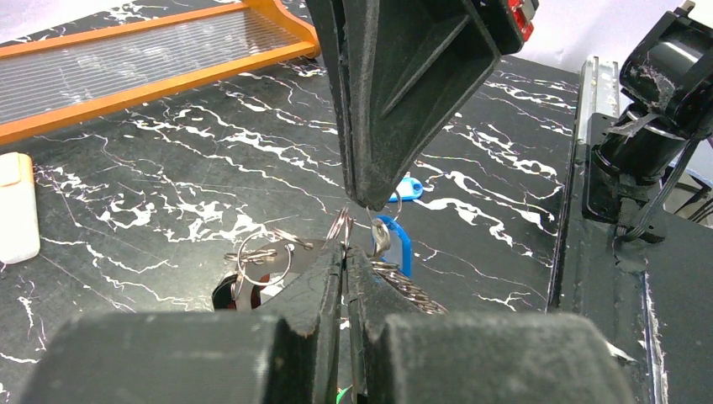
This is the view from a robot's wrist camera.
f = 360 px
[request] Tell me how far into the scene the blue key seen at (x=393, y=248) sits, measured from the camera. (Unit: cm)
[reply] 16.4 cm.
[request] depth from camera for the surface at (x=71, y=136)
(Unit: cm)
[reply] 35.6 cm.
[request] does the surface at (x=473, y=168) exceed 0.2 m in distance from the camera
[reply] Yes.
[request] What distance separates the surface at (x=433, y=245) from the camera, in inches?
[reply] 11.9 in.
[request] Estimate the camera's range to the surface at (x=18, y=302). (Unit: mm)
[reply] 240 mm.
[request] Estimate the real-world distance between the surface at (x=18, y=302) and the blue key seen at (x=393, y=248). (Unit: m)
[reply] 0.257 m.
